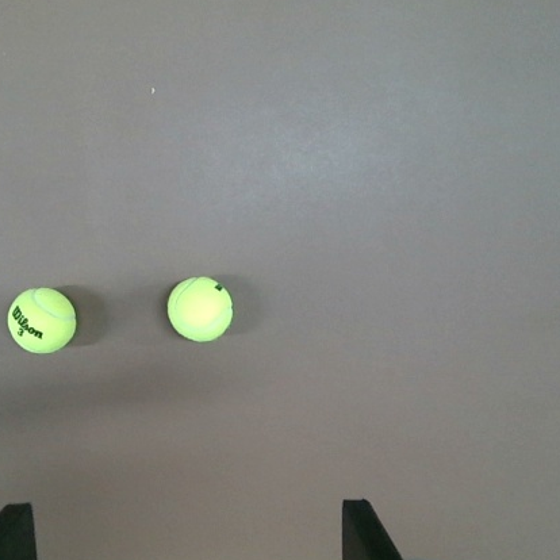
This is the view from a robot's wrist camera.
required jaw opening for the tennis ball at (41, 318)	0.066 m
